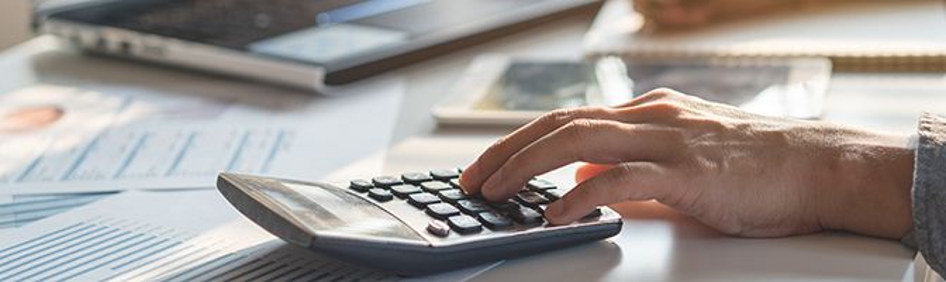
How far does the camera sit from the calculator near (411,220)? Answer in meters.
0.812
From the camera, how far is the calculator keypad near (459,203)? Answer in meters.
0.837
